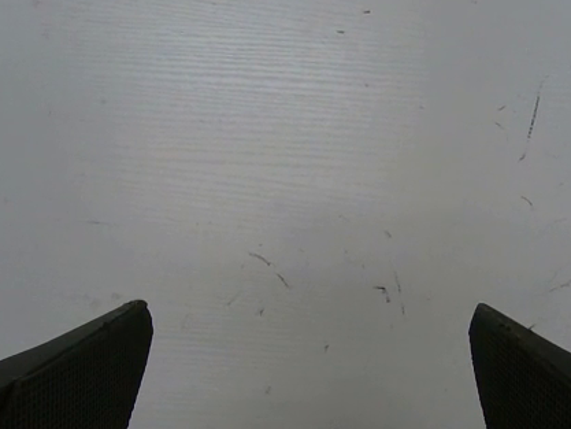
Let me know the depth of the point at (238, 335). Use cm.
The point at (238, 335) sits about 37.1 centimeters away.
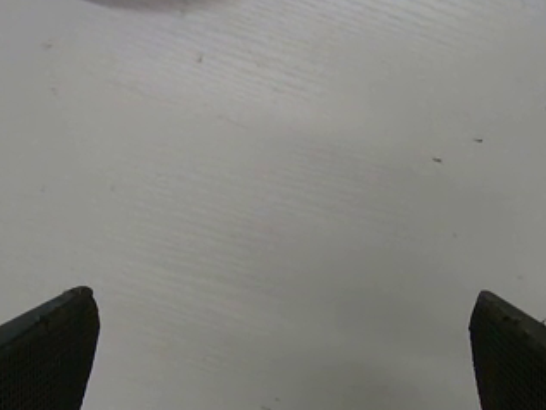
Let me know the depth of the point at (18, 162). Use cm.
The point at (18, 162) sits about 35.9 centimeters away.
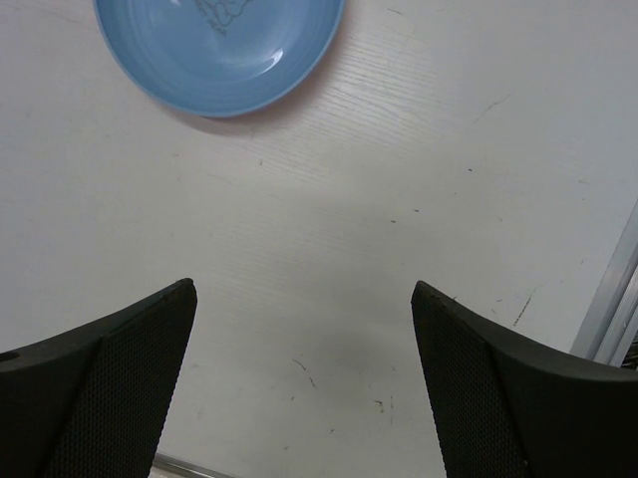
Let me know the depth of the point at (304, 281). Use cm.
The point at (304, 281) sits about 36.0 centimeters away.
